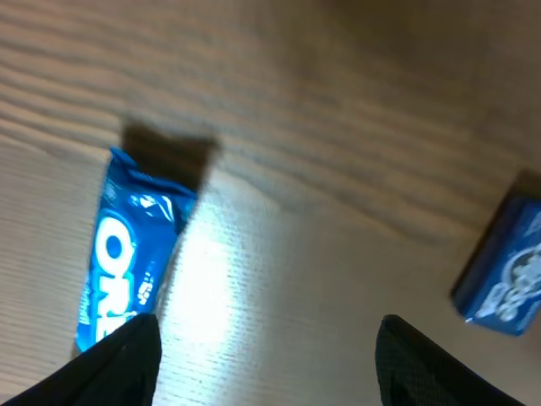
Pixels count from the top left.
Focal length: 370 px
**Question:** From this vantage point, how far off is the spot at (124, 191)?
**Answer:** around 17.6 centimetres

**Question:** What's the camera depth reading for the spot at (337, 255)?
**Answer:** around 22.4 centimetres

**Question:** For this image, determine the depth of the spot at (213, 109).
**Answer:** around 19.7 centimetres

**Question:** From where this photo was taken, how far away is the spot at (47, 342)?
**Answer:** around 24.8 centimetres

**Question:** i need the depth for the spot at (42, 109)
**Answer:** around 19.7 centimetres

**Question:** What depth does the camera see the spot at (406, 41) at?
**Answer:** around 18.6 centimetres

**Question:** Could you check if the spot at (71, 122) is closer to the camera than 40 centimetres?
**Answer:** yes

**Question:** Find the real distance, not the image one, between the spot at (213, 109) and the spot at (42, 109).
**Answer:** around 9.4 centimetres

